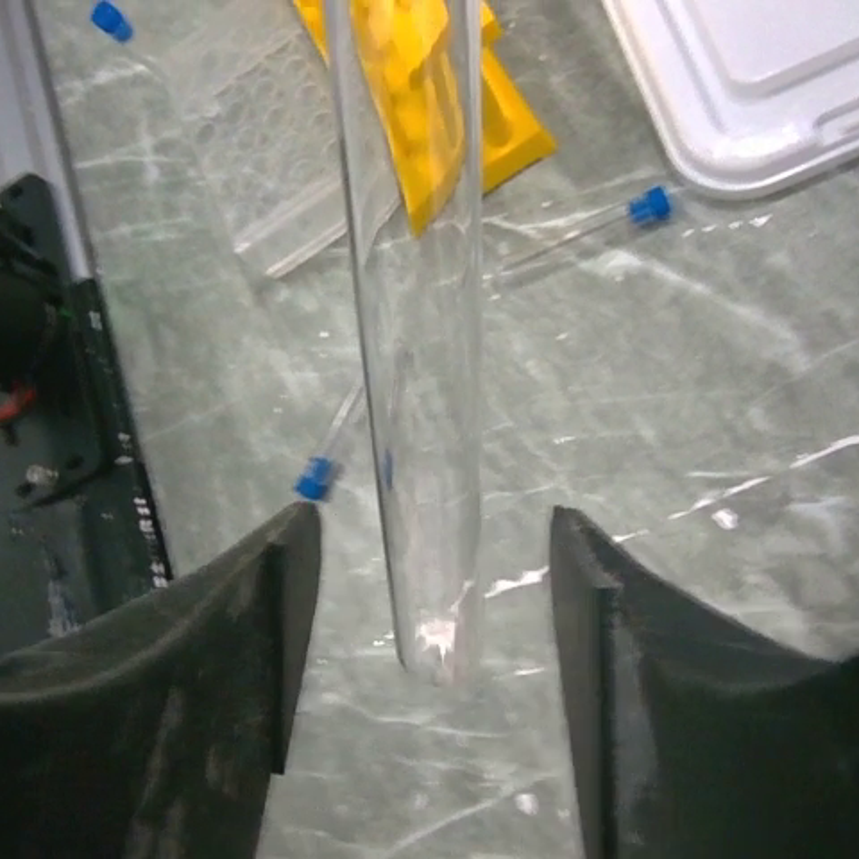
Q1. If the image gets a direction arrow showing which way the gripper must move to reach the white lid located at <784, 81>, does it point right or left?
(A) left
(B) right
A1. B

Q2. Should a rope on the white lid located at <784, 81> be pulled rightwards to centre it in the frame?
(A) yes
(B) no
A2. B

Q3. Is less or more of the small blue cap located at <654, 204> found on the photo's right half than on its left half?
(A) more
(B) less
A3. A

